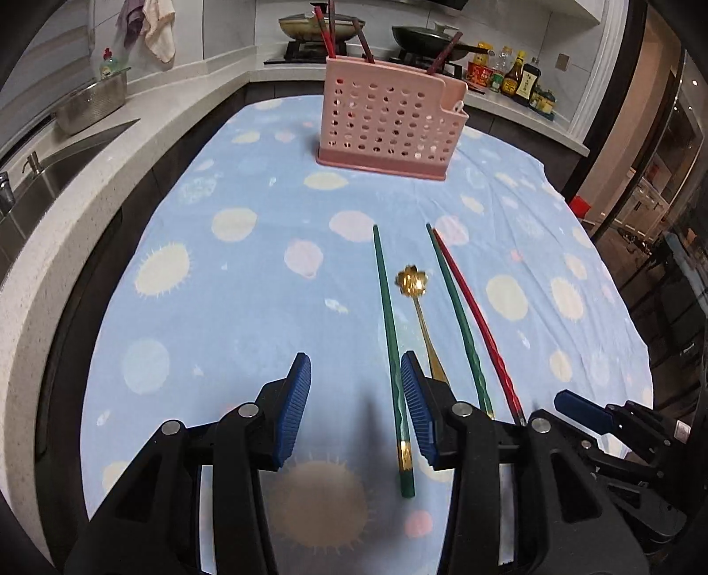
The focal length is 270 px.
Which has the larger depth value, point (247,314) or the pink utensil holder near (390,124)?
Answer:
the pink utensil holder near (390,124)
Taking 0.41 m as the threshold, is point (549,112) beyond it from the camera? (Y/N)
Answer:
Y
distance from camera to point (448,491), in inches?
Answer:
5.3 in
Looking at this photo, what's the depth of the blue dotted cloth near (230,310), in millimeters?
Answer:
195 mm
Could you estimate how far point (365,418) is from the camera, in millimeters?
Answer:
163 mm
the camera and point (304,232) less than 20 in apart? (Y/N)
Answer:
Y
